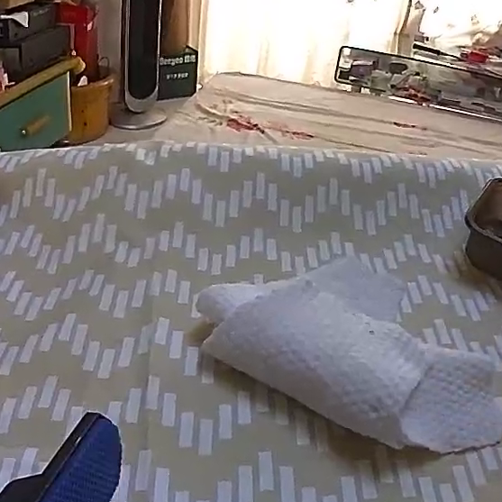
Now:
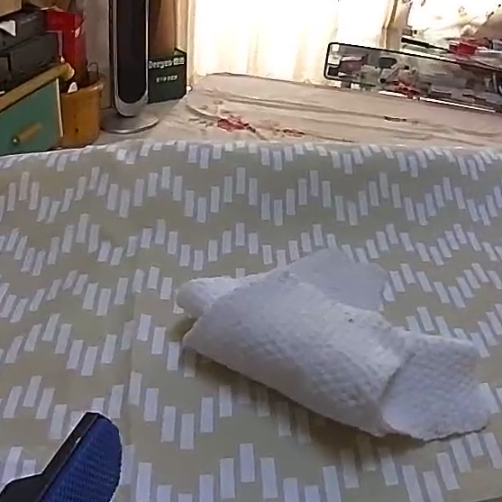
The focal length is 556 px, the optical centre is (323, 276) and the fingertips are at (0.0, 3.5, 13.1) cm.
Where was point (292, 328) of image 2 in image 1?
[314, 338]
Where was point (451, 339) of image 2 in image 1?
[467, 352]
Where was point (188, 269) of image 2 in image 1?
[206, 274]
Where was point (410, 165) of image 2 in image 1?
[428, 176]
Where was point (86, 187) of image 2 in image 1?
[103, 186]
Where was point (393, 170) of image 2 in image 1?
[412, 181]
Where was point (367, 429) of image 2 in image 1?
[386, 441]
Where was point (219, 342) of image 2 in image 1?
[240, 349]
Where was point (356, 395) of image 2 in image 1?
[377, 407]
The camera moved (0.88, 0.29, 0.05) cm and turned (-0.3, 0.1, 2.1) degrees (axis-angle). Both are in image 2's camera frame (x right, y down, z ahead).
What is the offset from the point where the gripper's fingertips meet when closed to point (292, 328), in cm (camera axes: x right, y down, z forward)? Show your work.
Match in image 1: (314, 338)
Lens distortion: small
With the camera's turn undone = (314, 338) rotated by (0.3, -0.1, -2.1) degrees = (315, 335)
Disparity in x = 315 - 292 = 23 px
Pixels from centre = 315 - 323 = -8 px
Depth = (focal length · move right - pixels from centre · move ahead) / disparity = (556 · 0.88 - (-8) · 0.05) / 23 = (489.28 - (-0.4)) / 23 = 489.68 / 23 = 21.3 cm
Right of the camera = (x - centre x) · depth / focal length = (292 - 323) · 21.3 / 556 = -1.2 cm
Down from the camera = (y - centre y) · depth / focal length = (328 - 276) · 21.3 / 556 = 2.0 cm
From the fingertips = (right, down, depth) - fingertips = (-1.2, 2.0, 21.3) - (0.0, 3.5, 13.1) = (-1.2, -1.5, 8.2) cm
Would closing now pinch that exact spot? no
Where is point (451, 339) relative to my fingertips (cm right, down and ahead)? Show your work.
Match in image 1: (467, 352)
Lens distortion: too large to triangulate
Depth by eye ≈ 23.3 cm
Right of the camera = (x - centre x) · depth / focal length = (451 - 323) · 23.3 / 556 = 5.4 cm
Down from the camera = (y - centre y) · depth / focal length = (339 - 276) · 23.3 / 556 = 2.6 cm
From the fingertips = (right, down, depth) - fingertips = (5.4, 2.6, 23.3) - (0.0, 3.5, 13.1) = (5.4, -0.9, 10.2) cm
Would closing now pinch that exact spot? no
